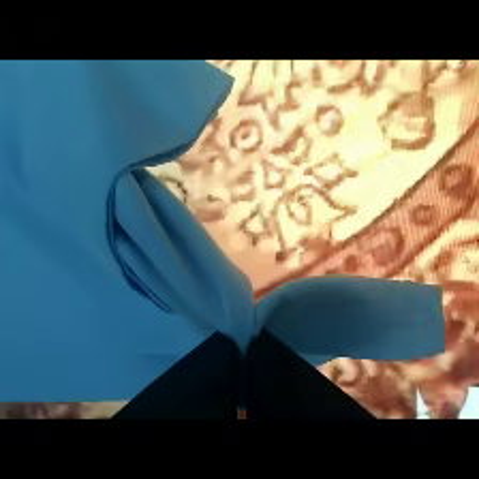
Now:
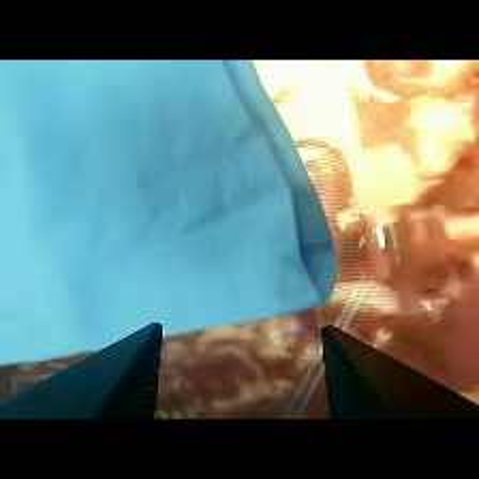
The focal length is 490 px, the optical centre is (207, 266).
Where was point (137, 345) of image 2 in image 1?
on the gripper
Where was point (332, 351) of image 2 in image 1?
on the gripper
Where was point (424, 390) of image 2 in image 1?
on the gripper
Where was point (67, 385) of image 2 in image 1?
on the gripper
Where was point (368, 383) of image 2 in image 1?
on the gripper
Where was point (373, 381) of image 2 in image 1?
on the gripper
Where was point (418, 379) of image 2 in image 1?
on the gripper
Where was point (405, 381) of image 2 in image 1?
on the gripper
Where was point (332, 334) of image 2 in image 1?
on the gripper
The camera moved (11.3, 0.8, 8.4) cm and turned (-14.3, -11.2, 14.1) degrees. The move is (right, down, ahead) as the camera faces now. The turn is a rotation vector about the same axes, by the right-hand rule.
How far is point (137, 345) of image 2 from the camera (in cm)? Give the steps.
Match in image 1: it moves with the camera, so can't triangulate
Estimated depth ≈ 14.5 cm
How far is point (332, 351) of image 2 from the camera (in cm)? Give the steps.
Match in image 1: it moves with the camera, so can't triangulate
Estimated depth ≈ 15.9 cm
